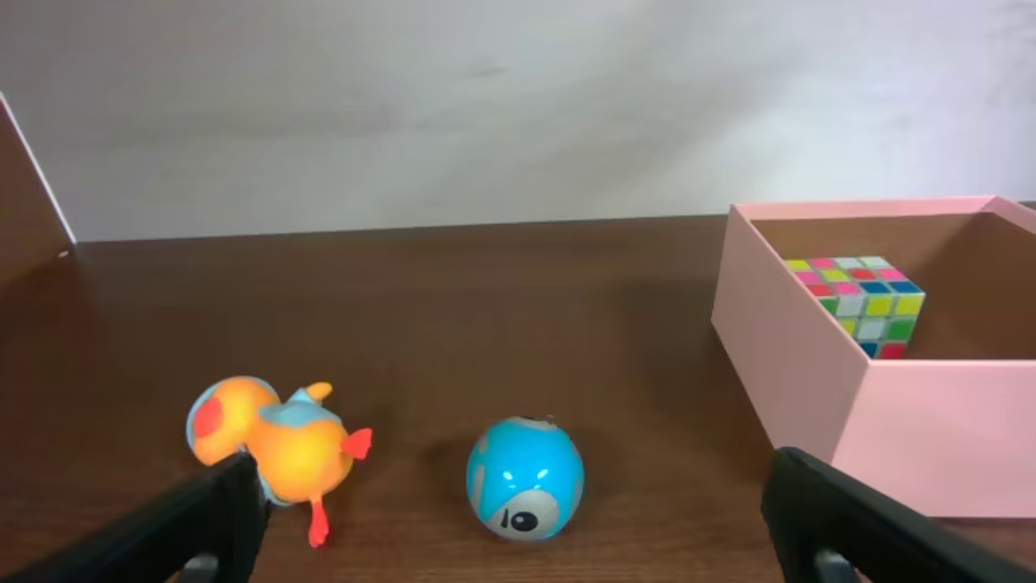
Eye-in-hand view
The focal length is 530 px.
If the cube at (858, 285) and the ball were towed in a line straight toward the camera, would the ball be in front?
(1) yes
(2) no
(1)
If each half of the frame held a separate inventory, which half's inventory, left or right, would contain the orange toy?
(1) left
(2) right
(1)
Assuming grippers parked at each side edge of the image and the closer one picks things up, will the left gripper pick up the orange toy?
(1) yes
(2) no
(1)
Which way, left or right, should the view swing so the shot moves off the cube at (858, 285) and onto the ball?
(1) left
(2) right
(1)
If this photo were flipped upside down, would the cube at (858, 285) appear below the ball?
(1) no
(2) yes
(2)
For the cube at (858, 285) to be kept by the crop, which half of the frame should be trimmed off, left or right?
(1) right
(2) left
(2)
